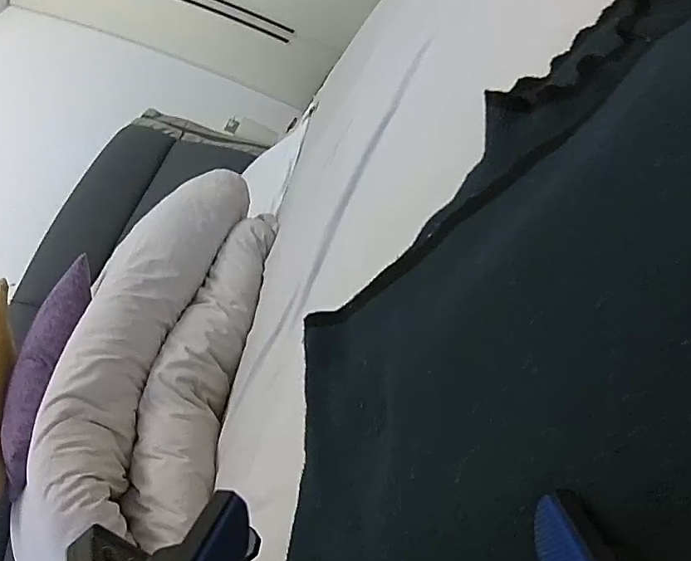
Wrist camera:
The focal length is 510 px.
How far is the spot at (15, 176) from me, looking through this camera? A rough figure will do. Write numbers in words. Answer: One hundred ninety centimetres.
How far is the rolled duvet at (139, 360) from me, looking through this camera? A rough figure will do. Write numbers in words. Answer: Seventy-six centimetres.
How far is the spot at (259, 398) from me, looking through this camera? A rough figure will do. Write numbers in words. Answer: Sixty centimetres.
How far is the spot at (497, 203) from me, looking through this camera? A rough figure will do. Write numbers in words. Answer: Twenty-two centimetres.
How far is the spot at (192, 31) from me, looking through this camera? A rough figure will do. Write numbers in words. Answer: Two hundred forty-one centimetres.
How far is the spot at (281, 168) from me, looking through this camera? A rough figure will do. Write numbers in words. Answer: One hundred forty-six centimetres.
